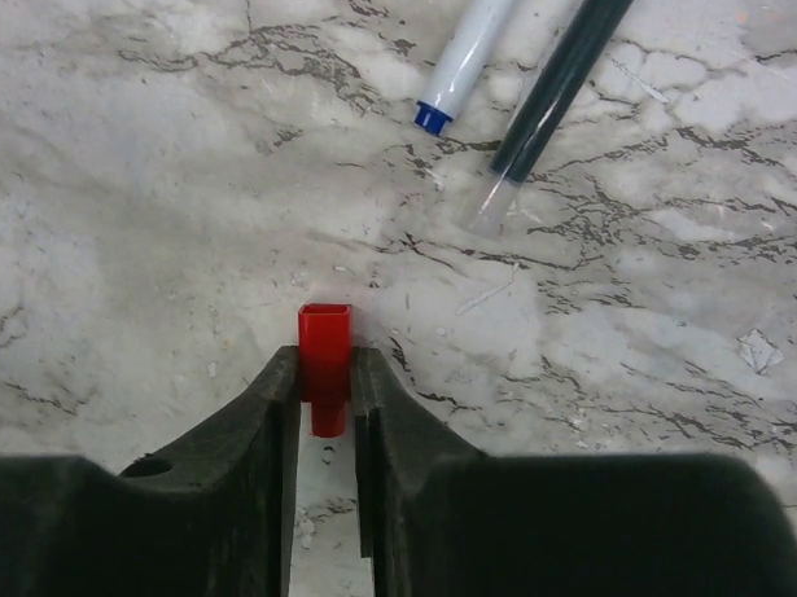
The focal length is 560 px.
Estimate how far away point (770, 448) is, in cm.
14.4
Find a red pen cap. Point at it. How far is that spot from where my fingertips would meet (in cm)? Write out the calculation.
Where the fingertips would meet: at (329, 359), depth ≈ 14.9 cm
Red pen cap: at (325, 347), depth ≈ 14.1 cm
Ahead = object depth - fingertip depth = 14.1 - 14.9 = -0.8 cm
Right of the fingertips ≈ -0.1 cm
Down from the fingertips ≈ -0.4 cm
Straight-line distance = √(ahead² + right² + down²) = √((-0.8)² + (-0.1)² + (-0.4)²) = 0.9 cm
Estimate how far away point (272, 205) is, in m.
0.147
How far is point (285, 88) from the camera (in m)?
0.140
